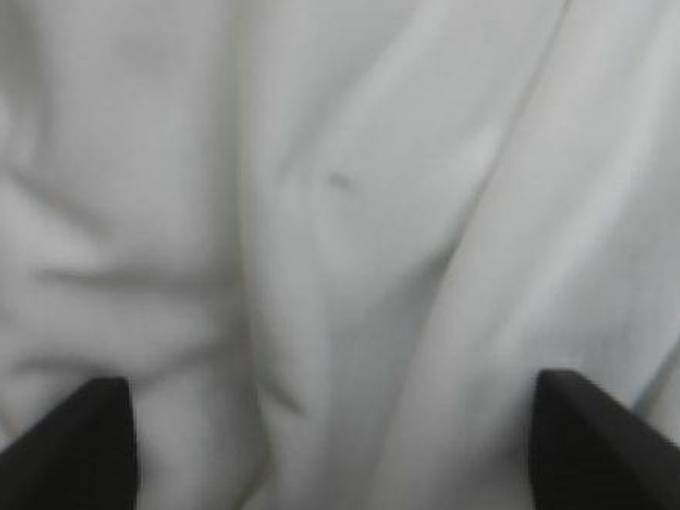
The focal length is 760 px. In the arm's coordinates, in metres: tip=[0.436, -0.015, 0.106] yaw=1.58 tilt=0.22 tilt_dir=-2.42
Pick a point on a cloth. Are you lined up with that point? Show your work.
Cloth: pixel (313, 166)
Where the gripper would land: (337, 424)
Offset right in the picture ≈ -0.003 m
Offset up in the picture ≈ 0.041 m
Picture right, in the arm's axes = (cos(yaw), sin(yaw)) = (cos(1.58), sin(1.58)) = (-0.009, 1.000)
Picture up, in the arm's axes = (-sin(yaw), cos(yaw)) = (-1.000, -0.009)
Move = offset right · picture right + offset up · picture up = -0.003 · (-0.009, 1.000) + 0.041 · (-1.000, -0.009) = (-0.041, -0.003) m
New position = tip + move = (0.436, -0.015) + (-0.041, -0.003) = (0.395, -0.018) m
Length of the move = √((-0.041)² + (-0.003)²) = 0.041 m
Lined up (within 0.02 m)? 0.041 ≥ 0.02, so no
